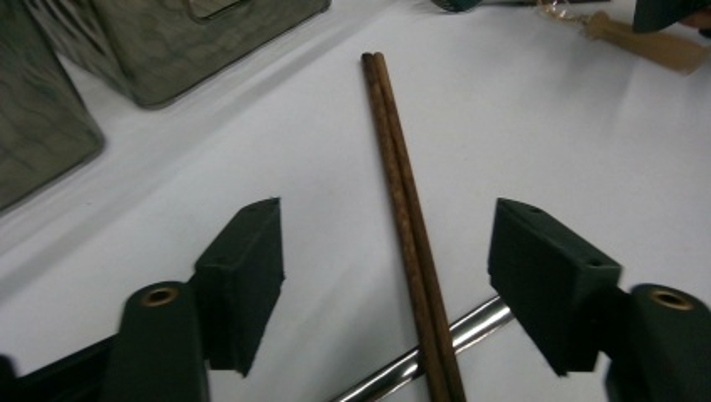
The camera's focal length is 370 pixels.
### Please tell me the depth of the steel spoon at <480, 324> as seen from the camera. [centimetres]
13.6 cm.

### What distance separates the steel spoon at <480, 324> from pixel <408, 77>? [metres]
0.146 m.

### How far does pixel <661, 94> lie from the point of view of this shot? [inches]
9.5 in.

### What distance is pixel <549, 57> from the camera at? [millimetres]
251 mm.

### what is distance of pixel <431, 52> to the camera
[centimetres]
23.6 cm.

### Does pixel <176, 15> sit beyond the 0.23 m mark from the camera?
No.

